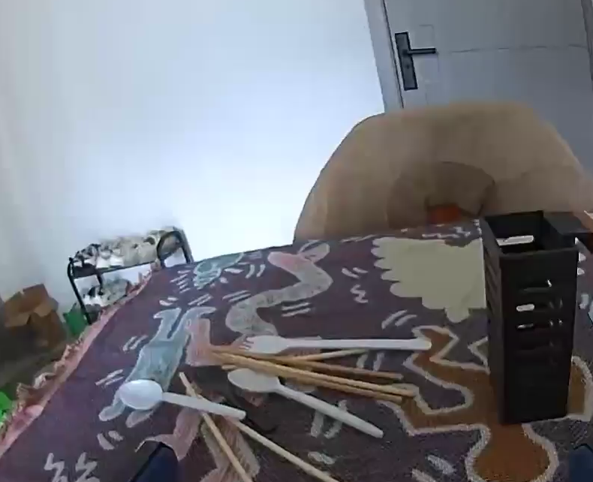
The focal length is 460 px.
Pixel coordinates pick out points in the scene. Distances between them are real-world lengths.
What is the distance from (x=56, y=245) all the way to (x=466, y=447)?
260.1cm

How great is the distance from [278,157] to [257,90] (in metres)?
0.299

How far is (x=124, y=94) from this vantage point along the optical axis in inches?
77.91

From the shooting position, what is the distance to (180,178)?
206.9cm

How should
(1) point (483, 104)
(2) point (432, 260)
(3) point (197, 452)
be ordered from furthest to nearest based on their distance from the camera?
(1) point (483, 104)
(2) point (432, 260)
(3) point (197, 452)

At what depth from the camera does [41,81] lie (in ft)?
6.715

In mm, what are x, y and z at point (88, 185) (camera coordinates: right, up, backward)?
(-1069, 313, -2196)

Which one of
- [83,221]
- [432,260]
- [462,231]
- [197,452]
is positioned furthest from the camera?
[83,221]

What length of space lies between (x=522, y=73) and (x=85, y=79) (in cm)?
192.9

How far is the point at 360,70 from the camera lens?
1718 mm

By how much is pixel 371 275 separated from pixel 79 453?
14.50 inches

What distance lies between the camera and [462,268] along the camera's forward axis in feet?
1.612

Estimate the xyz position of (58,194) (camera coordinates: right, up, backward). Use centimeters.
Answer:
(-129.0, 29.1, -226.0)

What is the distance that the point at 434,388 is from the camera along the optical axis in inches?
12.55

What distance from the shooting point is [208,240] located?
2.153 metres

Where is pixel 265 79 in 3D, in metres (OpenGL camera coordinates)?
(-0.143, 0.664, -1.821)

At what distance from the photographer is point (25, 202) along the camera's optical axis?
2336mm

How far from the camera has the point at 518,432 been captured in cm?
25.1

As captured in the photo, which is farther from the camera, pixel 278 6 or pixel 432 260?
pixel 278 6

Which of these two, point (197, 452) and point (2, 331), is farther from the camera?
point (2, 331)

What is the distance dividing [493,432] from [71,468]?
33.9cm

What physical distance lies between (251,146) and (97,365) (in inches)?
60.57

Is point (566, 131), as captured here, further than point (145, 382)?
Yes
